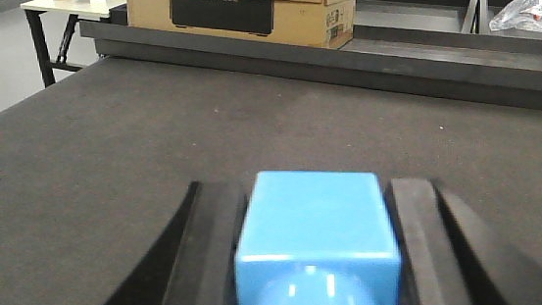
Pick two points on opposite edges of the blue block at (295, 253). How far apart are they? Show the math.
True span ≈ 2.9 cm
Edges: (235, 253), (401, 253)
Span in the image = 401 - 235 = 166 px
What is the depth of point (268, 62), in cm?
100.3
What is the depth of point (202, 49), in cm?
103.0
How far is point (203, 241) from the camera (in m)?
0.089
